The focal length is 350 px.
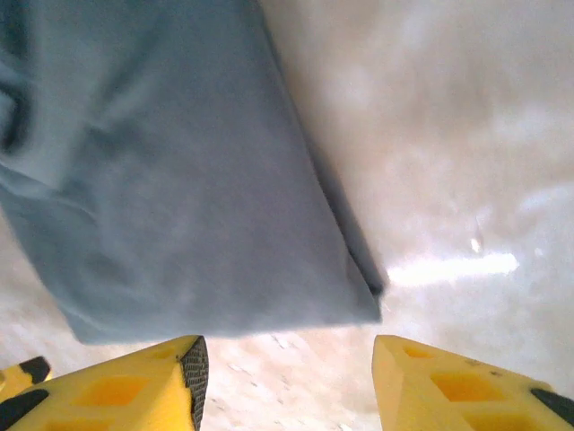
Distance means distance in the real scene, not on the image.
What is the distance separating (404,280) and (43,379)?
26.6 cm

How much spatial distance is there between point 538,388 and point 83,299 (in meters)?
0.263

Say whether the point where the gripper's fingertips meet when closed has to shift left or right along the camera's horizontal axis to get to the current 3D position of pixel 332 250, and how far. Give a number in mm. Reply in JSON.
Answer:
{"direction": "right", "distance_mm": 21}

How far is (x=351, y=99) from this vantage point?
0.464 feet

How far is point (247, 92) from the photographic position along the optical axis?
0.155m

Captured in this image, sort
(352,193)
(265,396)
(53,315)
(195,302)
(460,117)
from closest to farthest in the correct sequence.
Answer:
(460,117)
(352,193)
(195,302)
(265,396)
(53,315)

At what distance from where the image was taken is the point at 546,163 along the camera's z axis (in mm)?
125

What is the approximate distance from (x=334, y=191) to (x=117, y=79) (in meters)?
0.120

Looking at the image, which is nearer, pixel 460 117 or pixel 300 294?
pixel 460 117

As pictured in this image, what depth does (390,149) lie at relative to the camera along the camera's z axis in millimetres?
144

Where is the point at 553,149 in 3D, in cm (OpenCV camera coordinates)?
(9.4, -2.5, 12.3)

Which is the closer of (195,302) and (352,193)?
(352,193)

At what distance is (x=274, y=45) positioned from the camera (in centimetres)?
14.4

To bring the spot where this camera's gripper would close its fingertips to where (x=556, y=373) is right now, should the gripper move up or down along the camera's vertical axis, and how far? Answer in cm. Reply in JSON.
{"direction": "down", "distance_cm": 3.4}

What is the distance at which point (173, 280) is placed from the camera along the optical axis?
208mm

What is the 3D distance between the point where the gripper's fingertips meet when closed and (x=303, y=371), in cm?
13.9

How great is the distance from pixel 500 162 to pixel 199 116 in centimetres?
13.0

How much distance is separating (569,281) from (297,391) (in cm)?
16.4

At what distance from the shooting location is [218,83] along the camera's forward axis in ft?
0.520

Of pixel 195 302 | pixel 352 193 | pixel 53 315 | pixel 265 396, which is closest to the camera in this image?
pixel 352 193

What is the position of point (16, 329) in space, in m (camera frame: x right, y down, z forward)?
(-0.275, 0.112, 0.355)

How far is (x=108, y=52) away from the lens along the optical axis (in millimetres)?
167

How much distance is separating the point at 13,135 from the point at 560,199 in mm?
281

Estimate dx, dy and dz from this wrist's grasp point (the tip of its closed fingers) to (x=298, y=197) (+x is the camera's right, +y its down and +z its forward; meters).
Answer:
(0.004, -0.046, 0.070)

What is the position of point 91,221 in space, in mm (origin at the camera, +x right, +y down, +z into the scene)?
(-125, 1, 225)

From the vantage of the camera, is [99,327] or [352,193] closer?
[352,193]

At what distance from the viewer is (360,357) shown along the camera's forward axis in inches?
7.72
